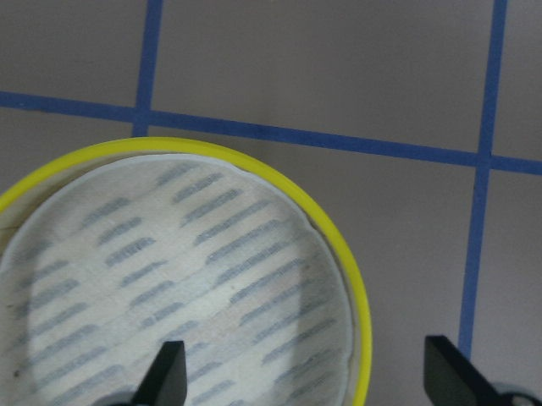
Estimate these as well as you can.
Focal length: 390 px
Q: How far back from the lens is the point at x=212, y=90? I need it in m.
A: roughly 0.256 m
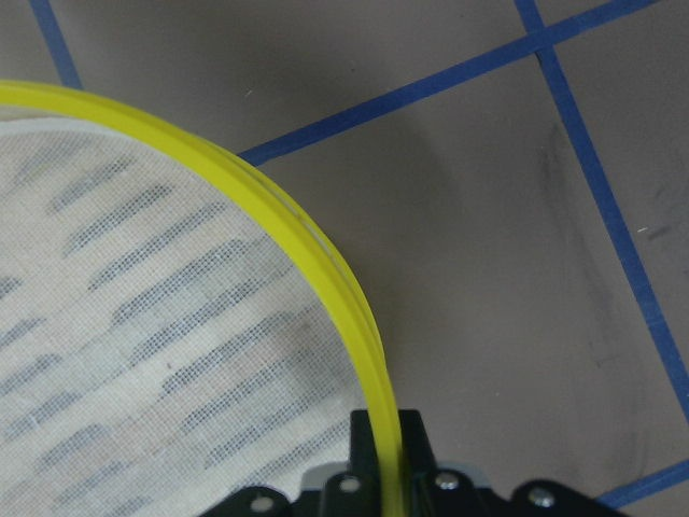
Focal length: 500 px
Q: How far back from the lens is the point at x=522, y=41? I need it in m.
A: roughly 0.264 m
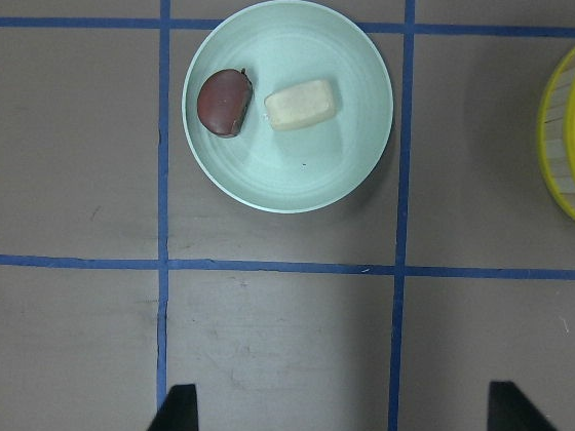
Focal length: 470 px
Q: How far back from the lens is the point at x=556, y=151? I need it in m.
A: roughly 0.431 m
